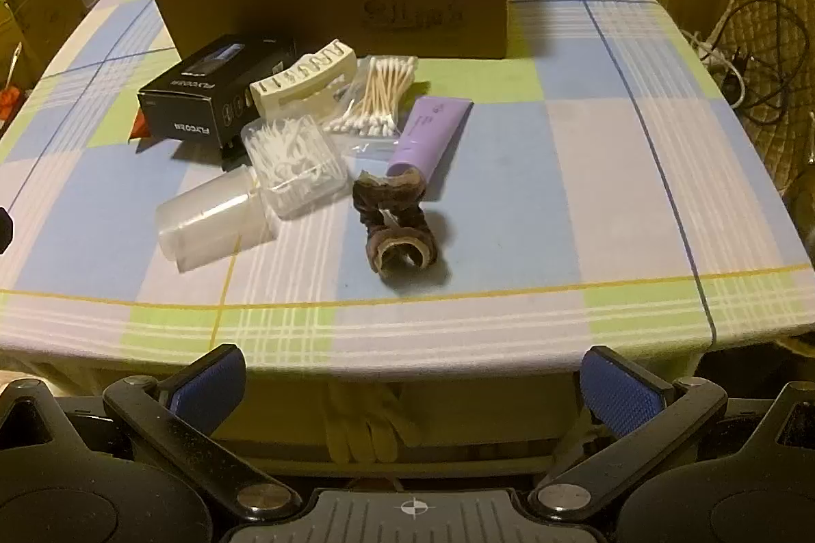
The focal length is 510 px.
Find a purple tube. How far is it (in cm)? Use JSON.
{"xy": [435, 119], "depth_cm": 36.4}
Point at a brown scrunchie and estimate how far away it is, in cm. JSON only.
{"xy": [405, 239], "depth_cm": 27.6}
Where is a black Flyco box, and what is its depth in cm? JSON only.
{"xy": [200, 100], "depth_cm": 34.3}
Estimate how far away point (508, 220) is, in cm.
32.5
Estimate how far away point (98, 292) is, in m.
0.33
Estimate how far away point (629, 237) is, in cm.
30.4
